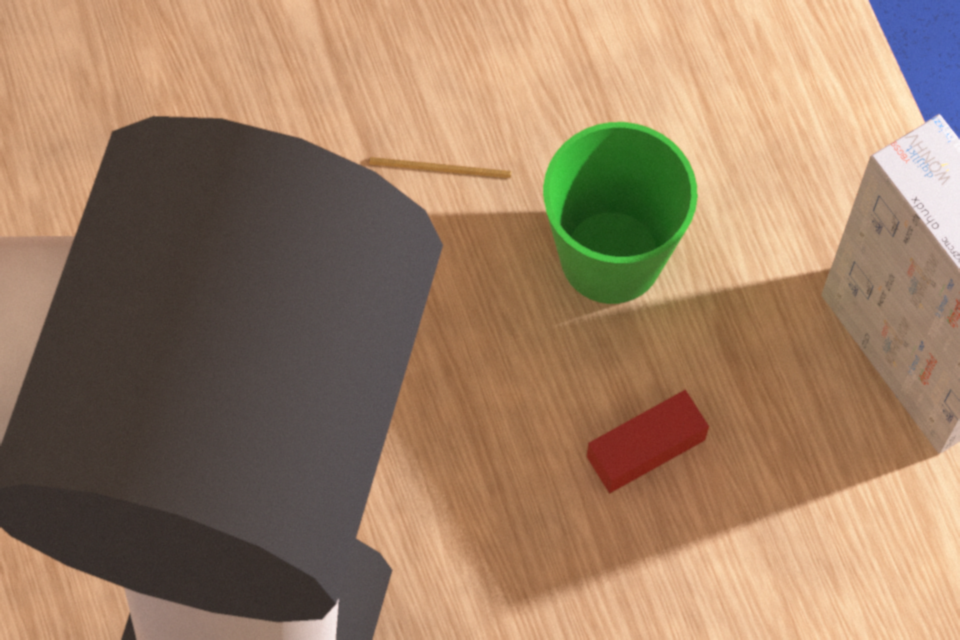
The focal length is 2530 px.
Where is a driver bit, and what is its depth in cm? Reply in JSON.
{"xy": [439, 167], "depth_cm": 124.5}
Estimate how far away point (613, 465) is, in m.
1.172
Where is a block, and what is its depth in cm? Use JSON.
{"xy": [647, 441], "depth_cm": 117.6}
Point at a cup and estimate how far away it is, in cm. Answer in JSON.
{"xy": [618, 208], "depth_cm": 123.3}
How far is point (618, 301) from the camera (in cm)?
121.8
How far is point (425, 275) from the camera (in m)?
0.670
